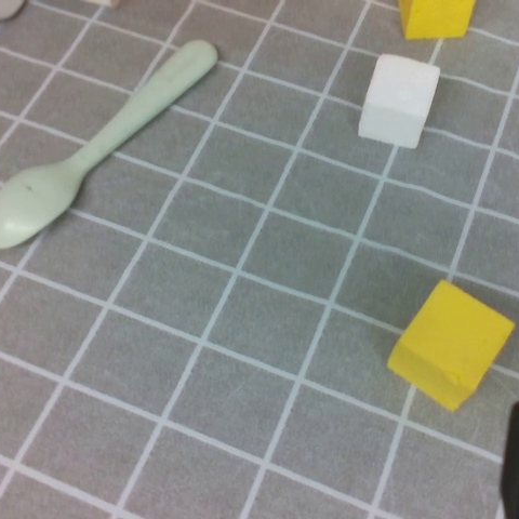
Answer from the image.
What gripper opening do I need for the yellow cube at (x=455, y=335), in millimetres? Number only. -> 34
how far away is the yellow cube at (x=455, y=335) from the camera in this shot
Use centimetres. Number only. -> 26.4
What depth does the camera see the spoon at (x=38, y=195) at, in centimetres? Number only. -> 31.1
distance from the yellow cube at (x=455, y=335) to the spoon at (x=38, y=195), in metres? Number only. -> 0.201
